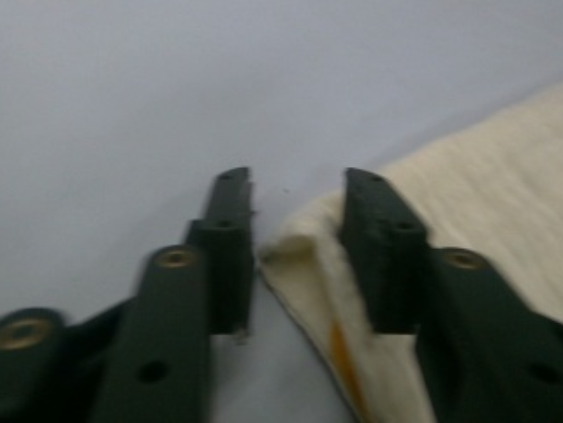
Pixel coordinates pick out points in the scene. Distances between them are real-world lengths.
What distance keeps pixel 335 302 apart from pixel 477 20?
17.6cm

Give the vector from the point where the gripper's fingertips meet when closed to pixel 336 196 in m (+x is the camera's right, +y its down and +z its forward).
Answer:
(0.011, -0.007, 0.013)

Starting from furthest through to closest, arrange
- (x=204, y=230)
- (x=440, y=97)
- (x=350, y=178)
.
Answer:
(x=440, y=97)
(x=350, y=178)
(x=204, y=230)

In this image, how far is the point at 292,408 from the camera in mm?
99

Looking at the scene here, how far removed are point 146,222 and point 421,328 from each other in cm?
8.9

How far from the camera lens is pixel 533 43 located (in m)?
0.192

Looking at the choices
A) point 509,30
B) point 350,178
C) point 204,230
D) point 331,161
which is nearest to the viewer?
point 204,230

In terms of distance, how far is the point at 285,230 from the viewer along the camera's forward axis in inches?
4.20

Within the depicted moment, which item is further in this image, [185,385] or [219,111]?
[219,111]

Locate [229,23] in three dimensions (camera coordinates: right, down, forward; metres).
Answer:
(-0.023, -0.084, 0.171)

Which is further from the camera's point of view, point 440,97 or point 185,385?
point 440,97

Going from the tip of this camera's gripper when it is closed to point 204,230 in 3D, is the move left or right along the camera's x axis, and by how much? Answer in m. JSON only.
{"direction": "left", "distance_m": 0.023}

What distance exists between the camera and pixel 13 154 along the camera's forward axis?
0.131 metres

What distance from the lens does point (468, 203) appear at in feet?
0.415

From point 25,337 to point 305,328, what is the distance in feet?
0.208

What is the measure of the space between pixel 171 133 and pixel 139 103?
0.063ft

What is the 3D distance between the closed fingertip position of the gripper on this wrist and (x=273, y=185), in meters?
0.029

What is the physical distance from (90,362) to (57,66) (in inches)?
5.29

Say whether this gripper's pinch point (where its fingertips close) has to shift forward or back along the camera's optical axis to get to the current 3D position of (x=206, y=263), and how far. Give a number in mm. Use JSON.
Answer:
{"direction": "back", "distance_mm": 39}

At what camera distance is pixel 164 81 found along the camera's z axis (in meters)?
0.152

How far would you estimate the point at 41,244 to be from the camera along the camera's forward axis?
0.386ft

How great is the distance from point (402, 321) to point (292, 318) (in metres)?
0.032

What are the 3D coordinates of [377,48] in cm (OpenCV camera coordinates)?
(4.4, -7.5, 17.6)

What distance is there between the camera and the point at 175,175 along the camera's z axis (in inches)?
5.29

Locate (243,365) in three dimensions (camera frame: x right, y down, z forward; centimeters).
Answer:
(-1.1, 4.3, 10.6)

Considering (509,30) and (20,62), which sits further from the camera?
(509,30)

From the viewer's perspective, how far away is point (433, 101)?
166mm
